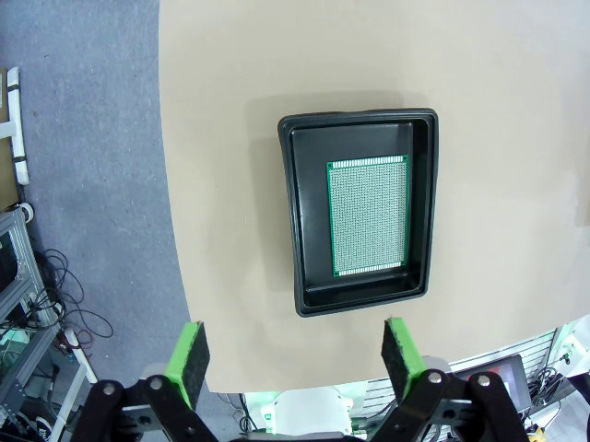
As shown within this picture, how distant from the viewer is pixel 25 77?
2.917 ft

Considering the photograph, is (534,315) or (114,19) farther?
(114,19)

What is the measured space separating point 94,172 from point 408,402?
128.7cm

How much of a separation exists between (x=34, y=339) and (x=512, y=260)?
163.3cm

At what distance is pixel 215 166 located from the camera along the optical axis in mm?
286

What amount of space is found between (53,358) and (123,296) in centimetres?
76.4

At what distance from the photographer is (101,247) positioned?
1194 mm

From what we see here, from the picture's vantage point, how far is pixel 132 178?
1.10 meters

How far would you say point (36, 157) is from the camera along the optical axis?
1.02 m

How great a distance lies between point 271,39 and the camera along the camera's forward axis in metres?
0.25

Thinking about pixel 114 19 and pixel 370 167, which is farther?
pixel 114 19

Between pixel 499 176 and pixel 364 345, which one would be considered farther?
pixel 364 345

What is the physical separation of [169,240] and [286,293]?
3.241 ft

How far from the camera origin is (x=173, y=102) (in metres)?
0.26

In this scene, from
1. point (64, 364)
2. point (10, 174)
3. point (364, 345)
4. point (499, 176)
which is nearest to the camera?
point (499, 176)

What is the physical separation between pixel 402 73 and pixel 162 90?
21.4 centimetres

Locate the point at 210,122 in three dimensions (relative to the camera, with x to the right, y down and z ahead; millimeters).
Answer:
(-72, -88, 271)

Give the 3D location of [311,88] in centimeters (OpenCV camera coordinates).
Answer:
(1.4, -11.7, 26.9)

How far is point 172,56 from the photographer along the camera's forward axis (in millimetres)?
244

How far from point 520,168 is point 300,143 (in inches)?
10.28

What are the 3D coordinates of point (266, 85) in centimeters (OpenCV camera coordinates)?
(-2.4, -11.9, 26.4)

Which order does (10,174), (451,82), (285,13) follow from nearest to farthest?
1. (285,13)
2. (451,82)
3. (10,174)

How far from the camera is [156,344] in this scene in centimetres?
141.4
